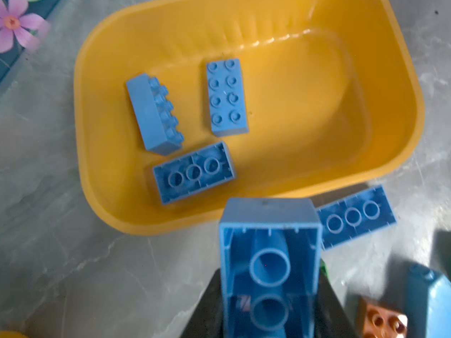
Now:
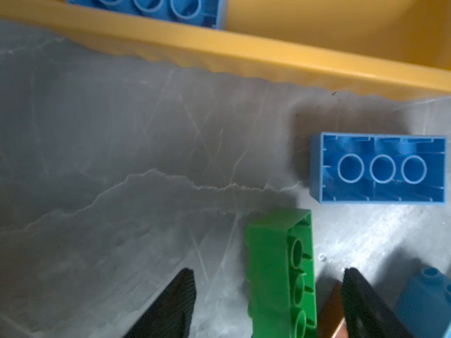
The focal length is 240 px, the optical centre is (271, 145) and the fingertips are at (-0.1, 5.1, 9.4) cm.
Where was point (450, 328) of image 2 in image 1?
[429, 299]
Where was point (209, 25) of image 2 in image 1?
[226, 169]
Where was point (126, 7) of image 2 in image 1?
[185, 183]
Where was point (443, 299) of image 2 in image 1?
[422, 282]
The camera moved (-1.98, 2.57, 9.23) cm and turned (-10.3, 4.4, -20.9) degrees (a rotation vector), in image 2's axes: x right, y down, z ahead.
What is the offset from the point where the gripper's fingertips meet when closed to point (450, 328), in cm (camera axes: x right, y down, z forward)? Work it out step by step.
Same point in image 1: (429, 299)
Lens distortion: small
With the camera's turn undone = (429, 299) rotated by (10.3, -4.4, 20.9) degrees = (341, 276)
Disparity in x = 341 - 450 = -109 px
Pixels from centre = 341 - 271 = 70 px
Depth = (focal length * move right - pixels from centre * move ahead) / disparity = (240 * (-1.98) - 70 * 9.23) / (-109) = (-475.2 - 646.1) / (-109) = -1121.3 / (-109) = 10.3 cm
Right of the camera ~ 7.7 cm
Down from the camera ~ 7.4 cm
Offset = (right, down, depth) - fingertips = (7.7, 7.4, 10.3) - (-0.1, 5.1, 9.4) = (7.8, 2.3, 0.9) cm
If I closed now, would that point be between the fingertips? no
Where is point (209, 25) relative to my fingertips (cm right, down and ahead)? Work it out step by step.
Same point in image 1: (226, 169)
Lens distortion: small, but non-square pixels can throw off triangulation
Depth ~ 11.2 cm
Right of the camera ~ -2.9 cm
Down from the camera ~ -5.2 cm
Offset = (right, down, depth) - fingertips = (-2.9, -5.2, 11.2) - (-0.1, 5.1, 9.4) = (-2.8, -10.3, 1.8) cm
If I closed now, would that point be between the fingertips? no
